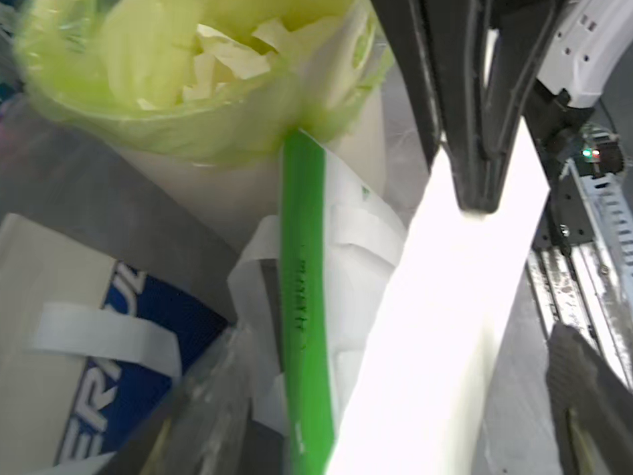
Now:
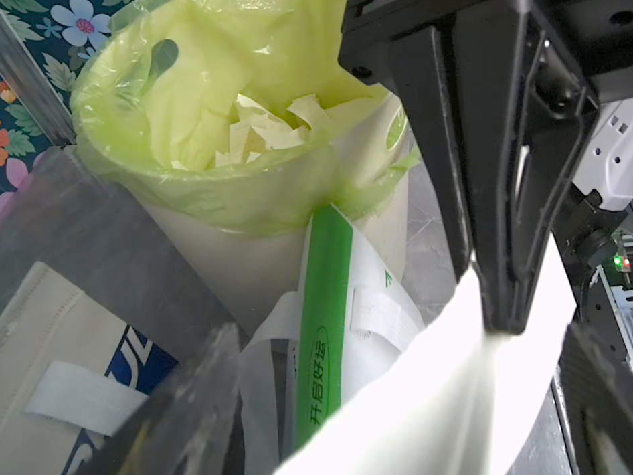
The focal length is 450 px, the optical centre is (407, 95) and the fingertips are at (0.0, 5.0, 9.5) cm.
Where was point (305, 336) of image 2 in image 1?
[286, 255]
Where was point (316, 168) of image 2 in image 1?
[281, 96]
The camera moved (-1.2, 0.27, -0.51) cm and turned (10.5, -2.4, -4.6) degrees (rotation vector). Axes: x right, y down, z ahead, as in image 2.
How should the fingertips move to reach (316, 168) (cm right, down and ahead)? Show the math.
Same point in image 1: (281, 96)
Lens distortion: small
With the camera's turn undone = (281, 96) rotated by (-10.5, 2.4, 4.6) degrees = (296, 169)
Shift in x = 296 - 316 = -20 px
Pixels from centre = 296 - 407 = -111 px
Depth = (focal length * move right - pixels from centre * move ahead) / shift = (450 * (-1.2) - (-111) * (-0.51)) / (-20) = (-540 - 56.61) / (-20) = -596.61 / (-20) = 29.8 cm
Right of the camera: about -6.0 cm
Down from the camera: about 4.6 cm
Offset = (right, down, depth) - fingertips = (-6.0, 4.6, 29.8) - (0.0, 5.0, 9.5) = (-6.0, -0.4, 20.3) cm
Between the fingers? no
